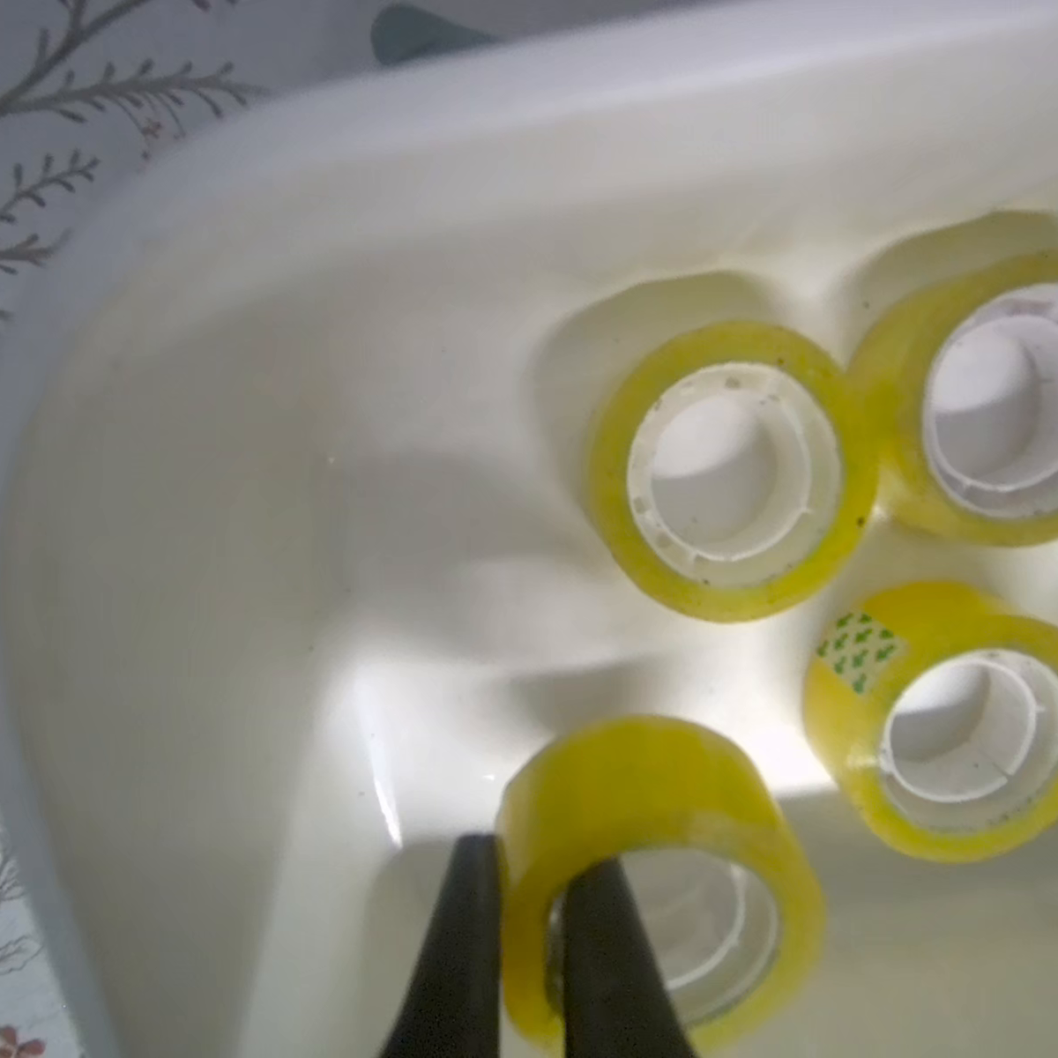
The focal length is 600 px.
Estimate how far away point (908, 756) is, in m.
0.128
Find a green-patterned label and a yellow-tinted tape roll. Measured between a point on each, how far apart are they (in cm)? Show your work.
Green-patterned label: pixel (858, 648), depth ~ 11.6 cm
Yellow-tinted tape roll: pixel (958, 780), depth ~ 12.2 cm
Offset across the image ~ 3.6 cm
Depth offset = 12.2 - 11.6 = 0.6 cm
Total distance = sqrt(offset across the image**2 + depth offset**2) = sqrt(3.6**2 + 0.6**2) = 3.6 cm
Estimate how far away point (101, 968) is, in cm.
7.0
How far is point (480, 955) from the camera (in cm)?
6.9
